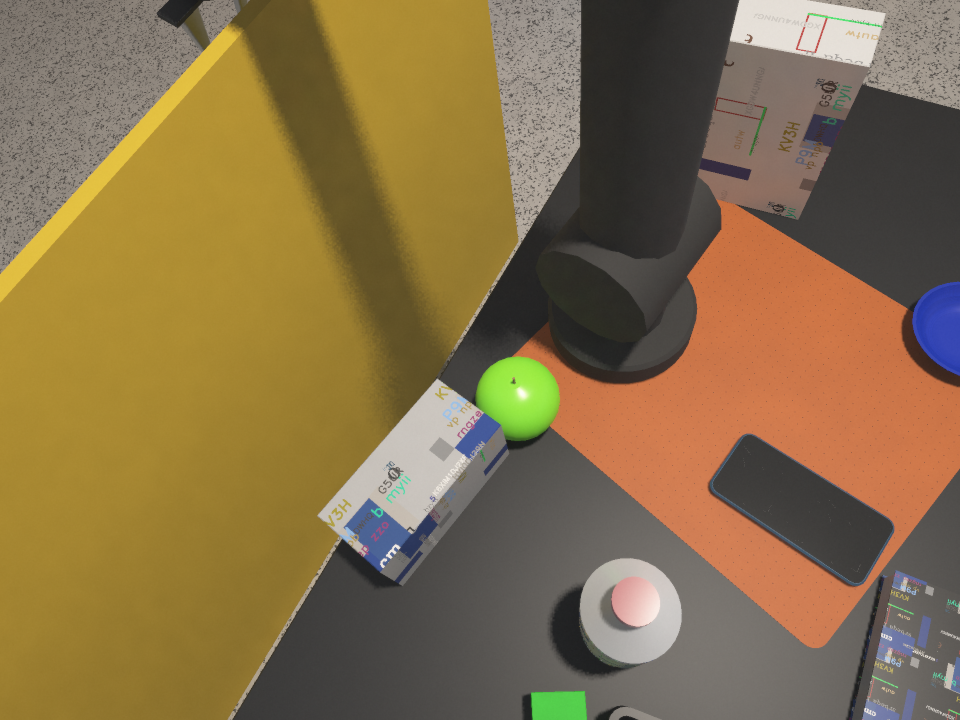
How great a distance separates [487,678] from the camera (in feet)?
1.885

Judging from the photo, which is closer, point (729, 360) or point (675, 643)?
point (675, 643)

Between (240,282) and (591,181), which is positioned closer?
(591,181)

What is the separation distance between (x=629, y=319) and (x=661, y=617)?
22.6cm

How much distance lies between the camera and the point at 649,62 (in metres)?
0.364

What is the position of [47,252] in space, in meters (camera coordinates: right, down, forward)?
(-0.337, -0.084, 0.537)

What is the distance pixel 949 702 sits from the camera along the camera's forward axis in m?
0.505

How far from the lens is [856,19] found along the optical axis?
0.571 meters

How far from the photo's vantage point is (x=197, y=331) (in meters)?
0.722

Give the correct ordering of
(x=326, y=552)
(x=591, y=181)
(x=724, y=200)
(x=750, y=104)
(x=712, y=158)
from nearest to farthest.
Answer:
(x=591, y=181)
(x=750, y=104)
(x=712, y=158)
(x=724, y=200)
(x=326, y=552)

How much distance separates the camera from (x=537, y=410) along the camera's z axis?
0.606 metres

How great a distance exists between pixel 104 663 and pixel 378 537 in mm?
484

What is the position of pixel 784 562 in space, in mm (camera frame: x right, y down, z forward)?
(258, 172, 584)

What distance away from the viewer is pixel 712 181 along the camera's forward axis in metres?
0.729

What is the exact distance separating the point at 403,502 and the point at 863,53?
520 mm

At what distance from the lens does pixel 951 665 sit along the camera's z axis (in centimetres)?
51.5

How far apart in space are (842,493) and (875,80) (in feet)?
4.486
